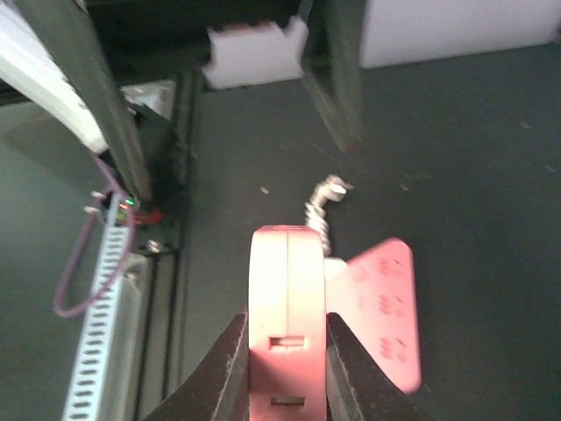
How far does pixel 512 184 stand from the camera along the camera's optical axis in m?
0.47

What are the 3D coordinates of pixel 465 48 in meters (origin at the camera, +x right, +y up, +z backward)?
(0.357, 0.309, -0.644)

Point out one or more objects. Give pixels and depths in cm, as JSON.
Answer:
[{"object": "plug", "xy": [287, 263], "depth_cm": 7.5}]

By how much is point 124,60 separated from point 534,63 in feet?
2.31

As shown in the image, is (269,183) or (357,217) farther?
(269,183)

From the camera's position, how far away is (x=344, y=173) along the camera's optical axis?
0.51 m

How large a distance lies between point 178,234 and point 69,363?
0.20 m

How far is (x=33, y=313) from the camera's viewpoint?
0.45 m

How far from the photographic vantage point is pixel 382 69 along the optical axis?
2.088ft

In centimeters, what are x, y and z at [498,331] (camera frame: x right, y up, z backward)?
(24.2, -13.2, -37.1)

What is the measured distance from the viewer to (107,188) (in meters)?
0.55

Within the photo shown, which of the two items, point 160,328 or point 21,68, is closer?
point 21,68

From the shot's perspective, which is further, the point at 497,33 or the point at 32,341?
the point at 497,33

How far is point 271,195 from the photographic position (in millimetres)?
509

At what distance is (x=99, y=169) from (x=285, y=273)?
1.946 feet

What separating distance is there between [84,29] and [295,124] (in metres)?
0.48

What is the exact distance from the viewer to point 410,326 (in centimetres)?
33.0

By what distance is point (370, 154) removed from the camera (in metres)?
0.53
